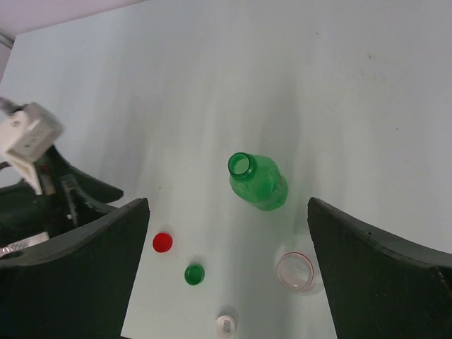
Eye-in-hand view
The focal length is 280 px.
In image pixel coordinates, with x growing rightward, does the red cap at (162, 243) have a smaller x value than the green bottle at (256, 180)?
yes
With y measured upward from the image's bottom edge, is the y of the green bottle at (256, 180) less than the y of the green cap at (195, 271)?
no
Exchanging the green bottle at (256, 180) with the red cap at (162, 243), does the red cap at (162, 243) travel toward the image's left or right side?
right
